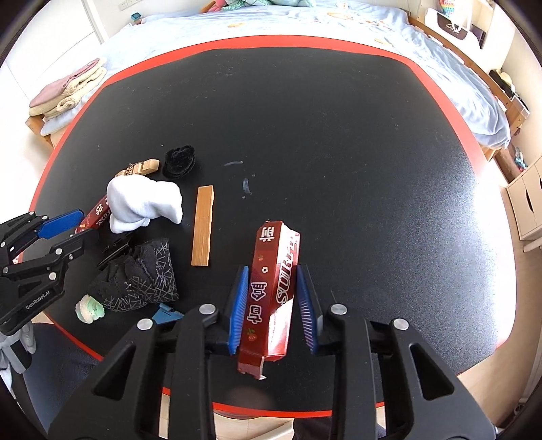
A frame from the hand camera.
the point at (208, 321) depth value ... 72 millimeters.
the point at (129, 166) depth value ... 165 millimeters.
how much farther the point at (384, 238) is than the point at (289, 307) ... 22 millimeters.
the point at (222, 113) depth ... 191 millimeters.
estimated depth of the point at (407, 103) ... 190 millimeters.
